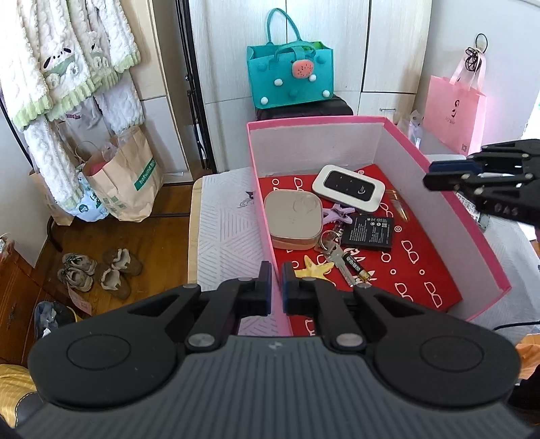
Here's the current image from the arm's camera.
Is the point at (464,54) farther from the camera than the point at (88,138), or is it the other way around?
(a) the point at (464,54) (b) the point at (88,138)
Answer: b
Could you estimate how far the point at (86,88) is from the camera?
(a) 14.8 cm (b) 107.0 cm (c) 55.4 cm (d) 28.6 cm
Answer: c
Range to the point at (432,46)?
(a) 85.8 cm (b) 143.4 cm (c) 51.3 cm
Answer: a
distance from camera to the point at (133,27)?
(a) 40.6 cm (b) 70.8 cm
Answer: b
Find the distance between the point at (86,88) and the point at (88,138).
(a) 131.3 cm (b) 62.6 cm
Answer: b
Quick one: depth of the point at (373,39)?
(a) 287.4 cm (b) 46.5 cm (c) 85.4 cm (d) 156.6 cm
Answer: c
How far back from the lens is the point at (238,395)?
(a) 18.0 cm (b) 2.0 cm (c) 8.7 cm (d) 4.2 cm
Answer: d
